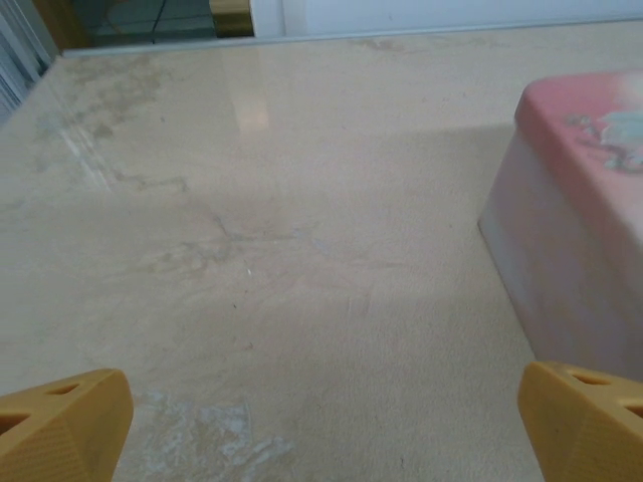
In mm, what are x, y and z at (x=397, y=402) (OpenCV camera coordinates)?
(35, 71, 169)

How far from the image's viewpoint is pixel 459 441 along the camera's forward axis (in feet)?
0.518

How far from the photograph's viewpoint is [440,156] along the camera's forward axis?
0.268 meters

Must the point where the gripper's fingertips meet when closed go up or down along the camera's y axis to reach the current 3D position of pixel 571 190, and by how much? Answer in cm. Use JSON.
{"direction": "up", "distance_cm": 5.2}

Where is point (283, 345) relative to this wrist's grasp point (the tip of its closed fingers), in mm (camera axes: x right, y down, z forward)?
(-17, 17, 94)

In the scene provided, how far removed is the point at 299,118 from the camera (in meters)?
0.303

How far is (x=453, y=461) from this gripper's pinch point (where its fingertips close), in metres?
0.097

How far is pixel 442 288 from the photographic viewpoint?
203 mm

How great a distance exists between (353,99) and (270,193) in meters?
0.120

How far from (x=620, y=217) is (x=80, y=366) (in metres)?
0.230

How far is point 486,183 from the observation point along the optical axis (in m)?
0.249

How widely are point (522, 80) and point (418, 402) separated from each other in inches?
11.11

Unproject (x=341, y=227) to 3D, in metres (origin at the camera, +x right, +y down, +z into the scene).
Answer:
(0.014, -0.007, 0.233)

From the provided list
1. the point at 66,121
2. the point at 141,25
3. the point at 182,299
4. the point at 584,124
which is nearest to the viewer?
the point at 584,124

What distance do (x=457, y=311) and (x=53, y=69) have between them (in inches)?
16.80

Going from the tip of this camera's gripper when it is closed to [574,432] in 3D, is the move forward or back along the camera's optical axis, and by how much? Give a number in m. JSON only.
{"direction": "back", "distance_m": 0.019}

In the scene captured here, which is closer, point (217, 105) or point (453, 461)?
point (453, 461)

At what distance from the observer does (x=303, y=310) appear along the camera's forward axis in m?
0.199

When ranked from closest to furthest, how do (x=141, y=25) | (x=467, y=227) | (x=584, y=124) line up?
(x=584, y=124)
(x=467, y=227)
(x=141, y=25)

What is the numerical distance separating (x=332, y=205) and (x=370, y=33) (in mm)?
253

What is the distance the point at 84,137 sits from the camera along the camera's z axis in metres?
0.305

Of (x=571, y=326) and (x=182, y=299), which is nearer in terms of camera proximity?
(x=571, y=326)

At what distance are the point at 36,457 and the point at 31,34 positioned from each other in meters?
0.493

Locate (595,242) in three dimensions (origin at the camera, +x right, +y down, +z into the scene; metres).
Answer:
(0.096, 0.001, 0.133)

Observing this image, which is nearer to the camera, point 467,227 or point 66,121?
point 467,227

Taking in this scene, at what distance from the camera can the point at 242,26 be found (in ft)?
1.578

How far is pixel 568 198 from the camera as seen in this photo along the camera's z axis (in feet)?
0.477
